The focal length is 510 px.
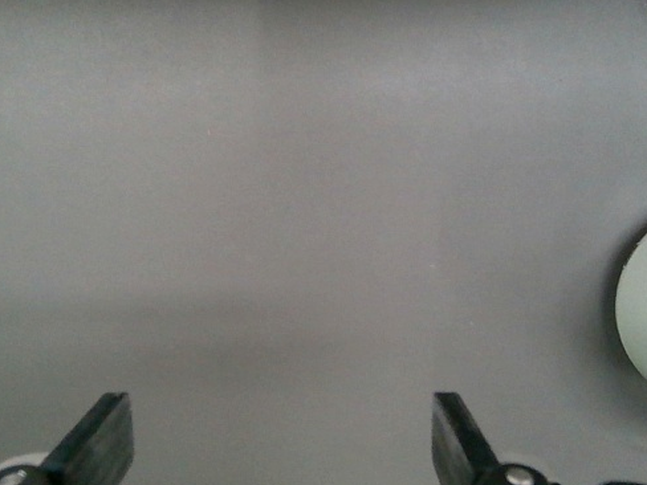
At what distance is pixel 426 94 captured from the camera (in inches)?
22.87

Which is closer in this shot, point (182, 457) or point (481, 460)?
point (481, 460)

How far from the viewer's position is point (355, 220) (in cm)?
61.0

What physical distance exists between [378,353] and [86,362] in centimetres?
37.6

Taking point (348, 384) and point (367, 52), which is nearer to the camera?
point (367, 52)

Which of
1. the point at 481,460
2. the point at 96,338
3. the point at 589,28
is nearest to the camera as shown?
the point at 481,460

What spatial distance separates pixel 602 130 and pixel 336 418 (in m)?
0.466

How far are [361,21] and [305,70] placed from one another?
3.22 inches

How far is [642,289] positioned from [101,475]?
1.900 feet

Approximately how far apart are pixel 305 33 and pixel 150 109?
0.202 meters

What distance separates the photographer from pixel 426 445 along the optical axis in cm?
66.0

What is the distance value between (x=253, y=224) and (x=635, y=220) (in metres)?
0.443

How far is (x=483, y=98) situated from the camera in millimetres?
580

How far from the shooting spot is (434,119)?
0.586 metres

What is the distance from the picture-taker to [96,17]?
578 millimetres

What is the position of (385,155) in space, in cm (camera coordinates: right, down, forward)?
(7.1, -10.1, 59.5)

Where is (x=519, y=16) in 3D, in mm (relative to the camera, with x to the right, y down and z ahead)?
(215, -249, 562)

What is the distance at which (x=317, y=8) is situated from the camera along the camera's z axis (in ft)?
1.864

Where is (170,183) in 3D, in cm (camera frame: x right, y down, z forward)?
(-18.5, -7.1, 61.0)

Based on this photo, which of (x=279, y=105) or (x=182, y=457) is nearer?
(x=279, y=105)

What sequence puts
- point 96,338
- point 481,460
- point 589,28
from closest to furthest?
point 481,460
point 589,28
point 96,338

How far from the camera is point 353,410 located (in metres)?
0.655

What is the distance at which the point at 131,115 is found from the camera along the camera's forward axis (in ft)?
1.959
